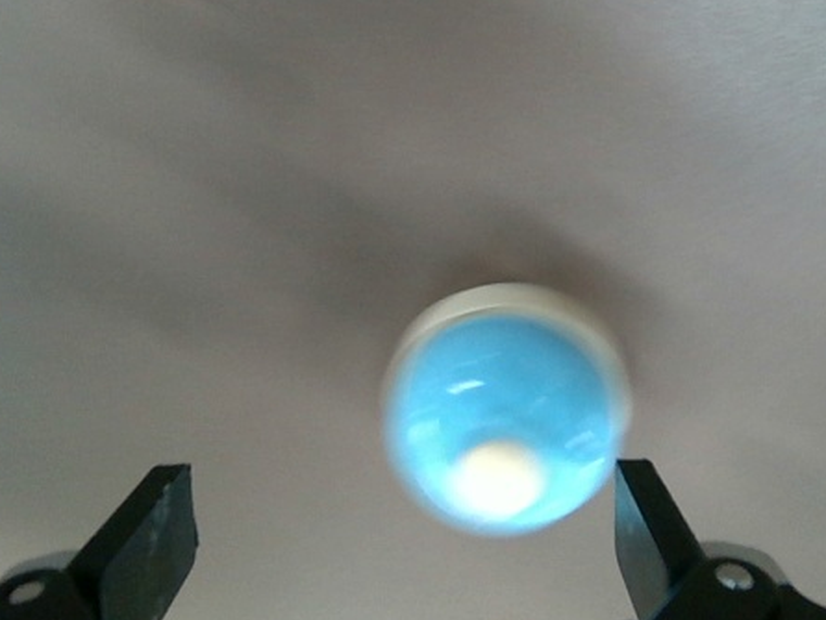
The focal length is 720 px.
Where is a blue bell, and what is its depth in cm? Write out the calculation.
Pixel: (504, 406)
Endpoints: (506, 284), (506, 533)
Size in pixels = 533 - 284 = 249 px
Real size ~ 6.3 cm
Distance = focal length * real size / size in pixels = 720 * 6.3 / 249 = 18.2 cm
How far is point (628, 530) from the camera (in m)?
0.136
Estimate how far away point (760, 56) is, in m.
0.169
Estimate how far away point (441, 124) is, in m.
0.185
